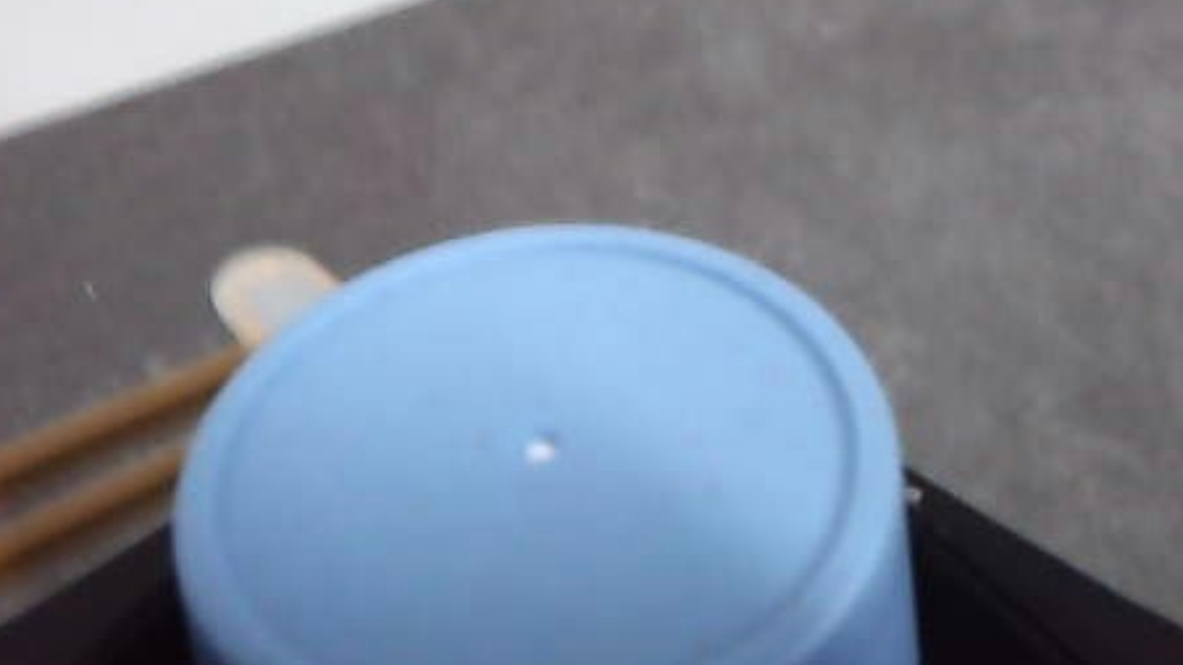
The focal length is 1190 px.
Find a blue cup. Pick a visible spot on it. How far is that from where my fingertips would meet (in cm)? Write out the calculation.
Where the fingertips would meet: at (573, 502), depth ~ 13.3 cm
Blue cup: at (540, 524), depth ~ 8.4 cm
Forward = object depth - fingertip depth = 8.4 - 13.3 = -4.9 cm
Right of the fingertips ~ -0.2 cm
Down from the fingertips ~ -0.8 cm
Distance = sqrt(forward**2 + right**2 + down**2) = sqrt((-4.9)**2 + (-0.2)**2 + (-0.8)**2) = 5.0 cm
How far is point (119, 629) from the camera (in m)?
0.094
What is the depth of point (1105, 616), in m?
0.094
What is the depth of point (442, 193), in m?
0.497
